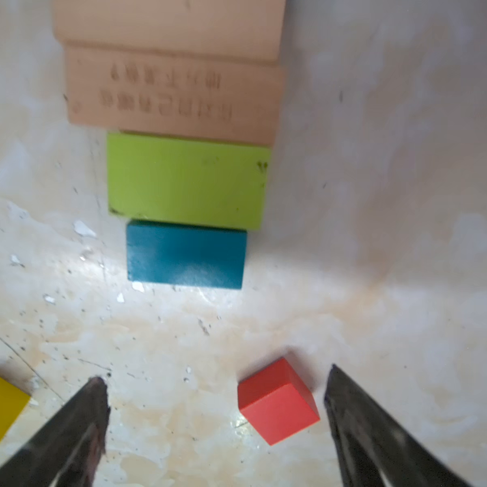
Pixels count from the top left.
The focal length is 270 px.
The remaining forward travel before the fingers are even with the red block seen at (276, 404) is 0.025 m.
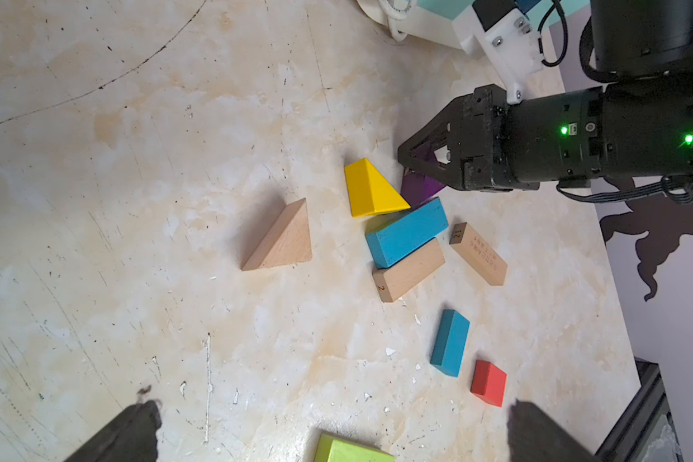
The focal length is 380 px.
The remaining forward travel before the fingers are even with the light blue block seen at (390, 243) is 0.206 m.
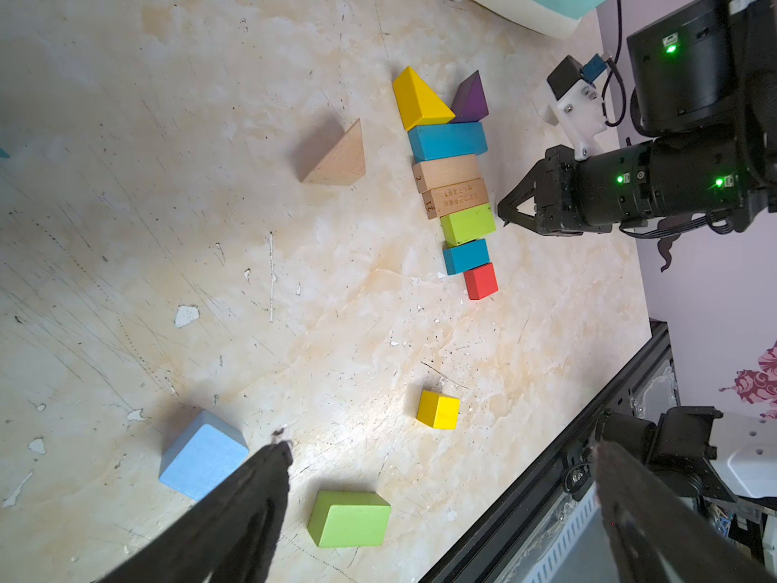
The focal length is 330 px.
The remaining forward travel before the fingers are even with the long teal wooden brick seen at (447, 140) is 0.273 m.
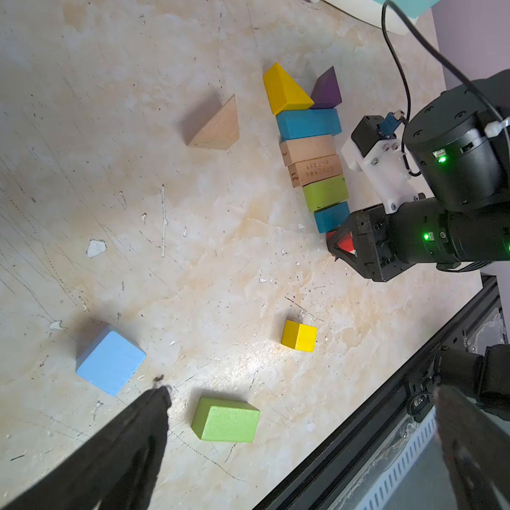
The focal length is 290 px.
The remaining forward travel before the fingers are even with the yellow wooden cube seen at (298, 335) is 0.158 m.
